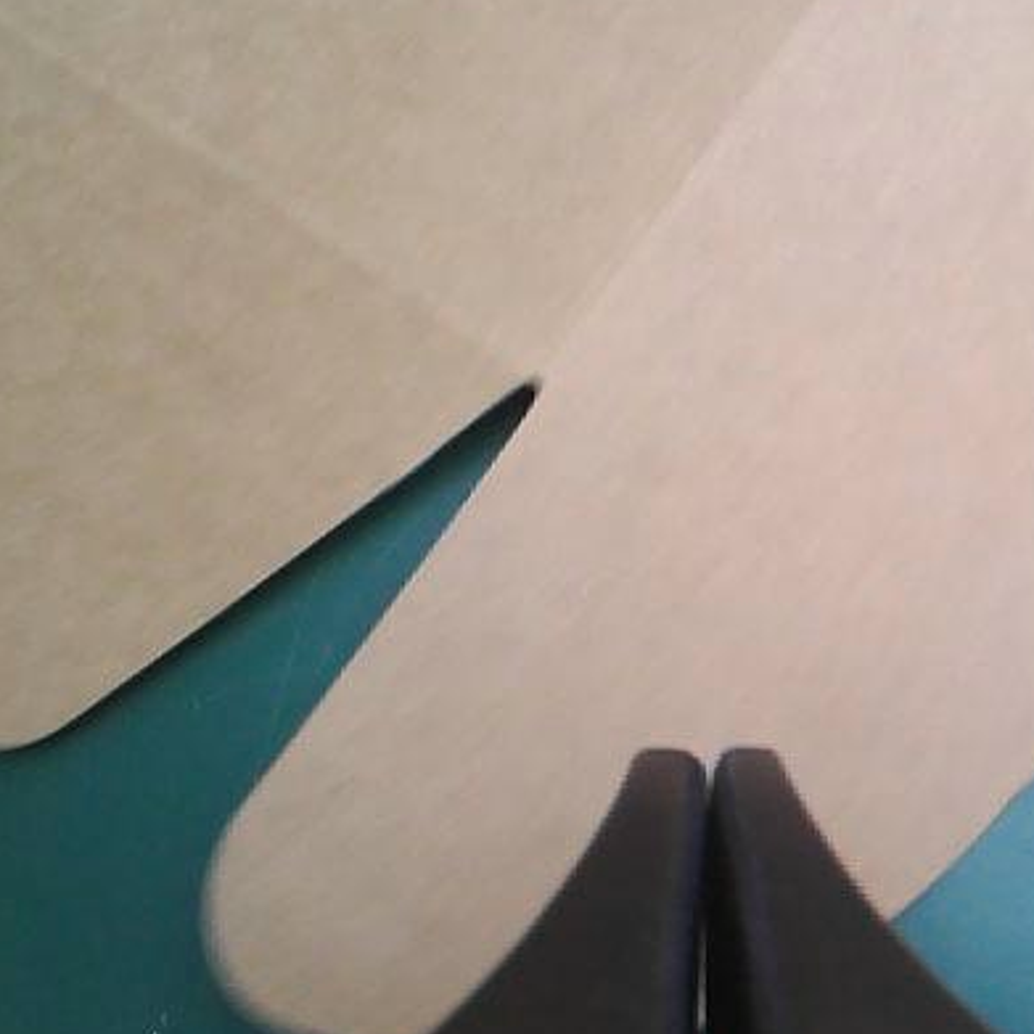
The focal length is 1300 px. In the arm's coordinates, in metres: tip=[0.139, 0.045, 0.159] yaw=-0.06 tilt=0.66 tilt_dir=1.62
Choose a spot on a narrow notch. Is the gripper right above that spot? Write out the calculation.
Narrow notch: at (522, 408)
Spot straight below the gripper: (734, 859)
Error right in the picture ≈ -0.035 m
Error up in the picture ≈ 0.070 m
Picture right, in the arm's axes = (cos(yaw), sin(yaw)) = (cos(-0.06), sin(-0.06)) = (0.998, -0.060)
Picture up, in the arm's axes = (-sin(yaw), cos(yaw)) = (0.060, 0.998)
Move = error right × picture right + error up × picture up = -0.035 × (0.998, -0.060) + 0.070 × (0.060, 0.998) = (-0.031, 0.072) m
New position = tip + move = (0.139, 0.045) + (-0.031, 0.072) = (0.108, 0.117) m
Length of the move = √((-0.031)² + 0.072²) = 0.078 m
Lined up (within 0.02 m)? 0.078 ≥ 0.02, so no
